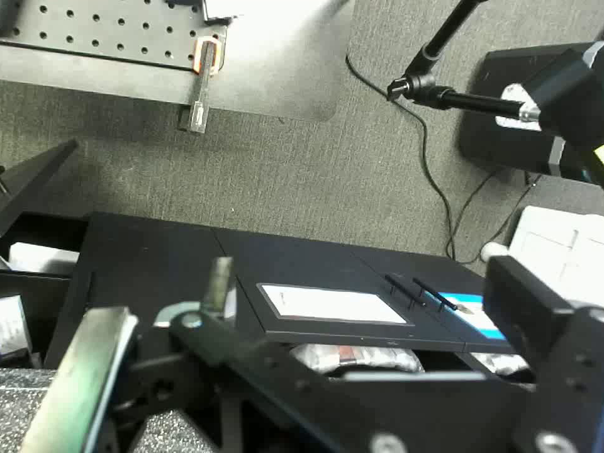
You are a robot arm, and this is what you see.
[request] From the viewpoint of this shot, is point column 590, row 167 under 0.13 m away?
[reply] no
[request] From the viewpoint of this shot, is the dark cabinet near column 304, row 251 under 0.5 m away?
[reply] no
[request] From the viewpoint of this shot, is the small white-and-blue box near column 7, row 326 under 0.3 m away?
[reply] no
